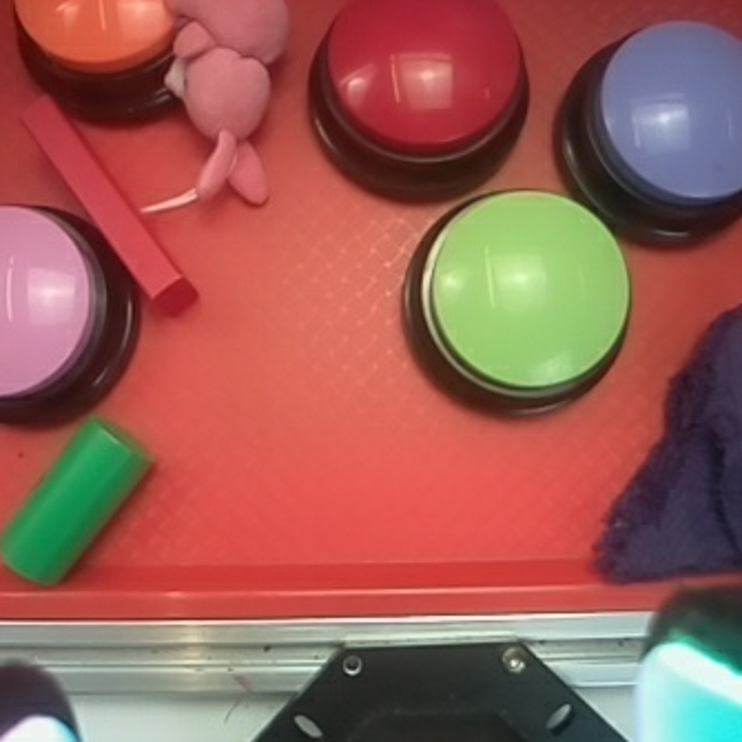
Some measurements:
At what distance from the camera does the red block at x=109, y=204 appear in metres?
The red block at x=109, y=204 is at a depth of 0.267 meters.
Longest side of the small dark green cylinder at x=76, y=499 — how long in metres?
The estimated length of the small dark green cylinder at x=76, y=499 is 0.066 meters.
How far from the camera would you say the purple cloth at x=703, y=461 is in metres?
Measured from the camera, the purple cloth at x=703, y=461 is 0.280 meters away.
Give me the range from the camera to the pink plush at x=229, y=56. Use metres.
In this image, the depth of the pink plush at x=229, y=56 is roughly 0.272 meters.
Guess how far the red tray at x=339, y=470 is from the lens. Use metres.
Measured from the camera, the red tray at x=339, y=470 is 0.292 meters away.
